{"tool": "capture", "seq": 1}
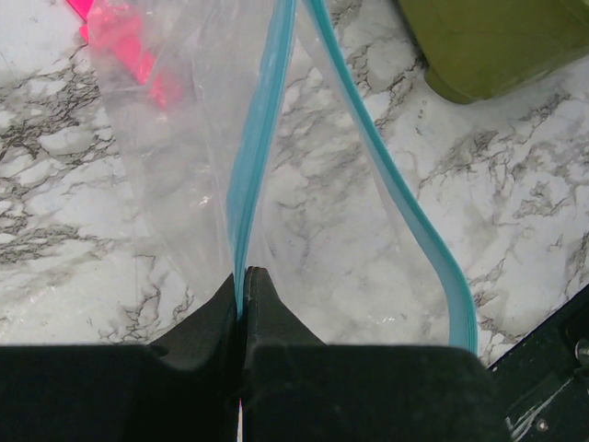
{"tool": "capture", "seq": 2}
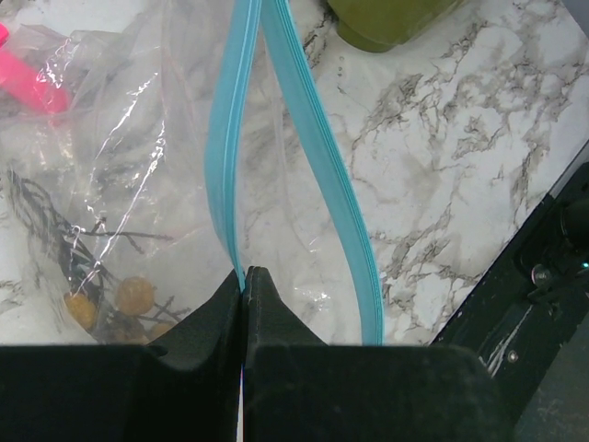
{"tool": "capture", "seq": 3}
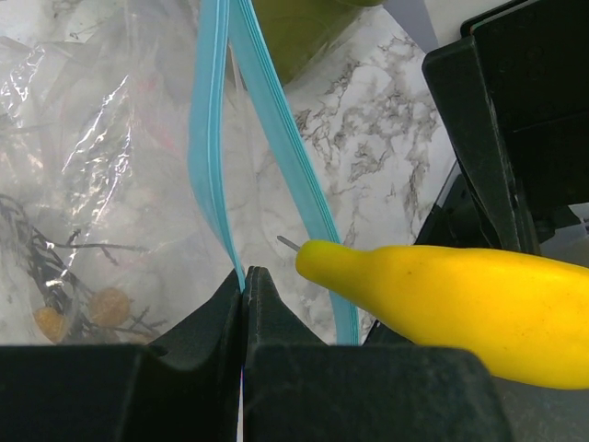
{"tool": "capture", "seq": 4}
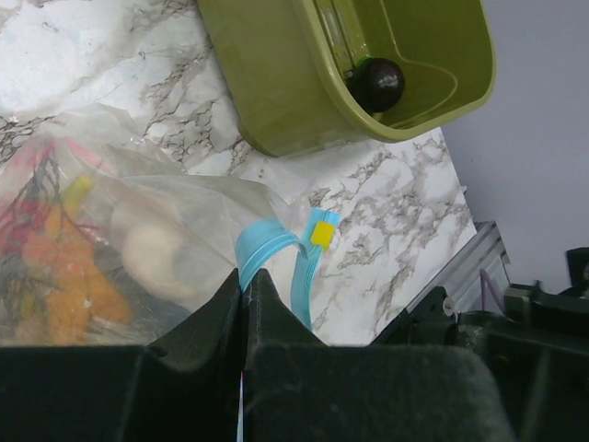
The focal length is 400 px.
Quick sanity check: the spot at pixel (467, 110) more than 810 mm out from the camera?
No

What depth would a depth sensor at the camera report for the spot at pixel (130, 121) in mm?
It's roughly 357 mm from the lens.

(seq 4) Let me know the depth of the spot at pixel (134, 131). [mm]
Maybe 358 mm.

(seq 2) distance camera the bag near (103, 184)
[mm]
It's about 295 mm away.

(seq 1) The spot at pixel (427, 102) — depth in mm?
448 mm or so.

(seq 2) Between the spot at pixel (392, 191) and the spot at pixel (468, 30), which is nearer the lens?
The spot at pixel (392, 191) is closest.

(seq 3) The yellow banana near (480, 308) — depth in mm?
Close to 109 mm.

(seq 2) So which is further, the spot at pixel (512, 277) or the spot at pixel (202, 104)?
The spot at pixel (512, 277) is more distant.

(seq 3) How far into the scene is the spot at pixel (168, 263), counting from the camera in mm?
Around 318 mm.

